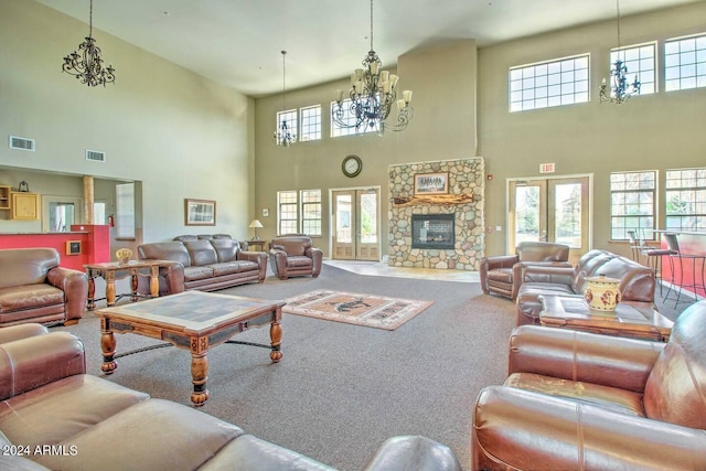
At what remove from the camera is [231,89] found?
11039mm

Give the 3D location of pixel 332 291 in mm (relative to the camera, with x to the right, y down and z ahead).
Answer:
(-354, 975, 5922)

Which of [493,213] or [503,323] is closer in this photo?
[503,323]

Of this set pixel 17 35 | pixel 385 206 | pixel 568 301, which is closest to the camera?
pixel 568 301

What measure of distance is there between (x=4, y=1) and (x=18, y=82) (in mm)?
1402

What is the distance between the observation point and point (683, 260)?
18.6ft

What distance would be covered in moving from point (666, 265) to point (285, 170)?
1001cm

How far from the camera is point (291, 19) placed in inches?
281

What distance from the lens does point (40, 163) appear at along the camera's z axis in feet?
22.4

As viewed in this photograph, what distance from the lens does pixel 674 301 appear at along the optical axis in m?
5.04

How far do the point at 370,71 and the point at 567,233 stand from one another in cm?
609

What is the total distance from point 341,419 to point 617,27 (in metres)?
9.56

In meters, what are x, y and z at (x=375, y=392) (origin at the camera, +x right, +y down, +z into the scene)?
(0.16, 1.11, 2.42)

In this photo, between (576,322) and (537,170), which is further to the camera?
(537,170)

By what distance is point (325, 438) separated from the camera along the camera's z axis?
1884mm

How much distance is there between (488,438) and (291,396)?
167 cm

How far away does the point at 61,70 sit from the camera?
7.02 metres

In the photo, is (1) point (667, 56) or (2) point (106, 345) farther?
(1) point (667, 56)

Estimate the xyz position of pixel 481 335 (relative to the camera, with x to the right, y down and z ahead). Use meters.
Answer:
(1.36, 1.06, 3.62)

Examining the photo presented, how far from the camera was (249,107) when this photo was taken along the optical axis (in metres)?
11.8

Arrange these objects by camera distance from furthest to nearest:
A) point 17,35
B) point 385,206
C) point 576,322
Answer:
point 385,206
point 17,35
point 576,322

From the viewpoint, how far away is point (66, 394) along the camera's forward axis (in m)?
1.40

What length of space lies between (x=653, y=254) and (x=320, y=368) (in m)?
5.65
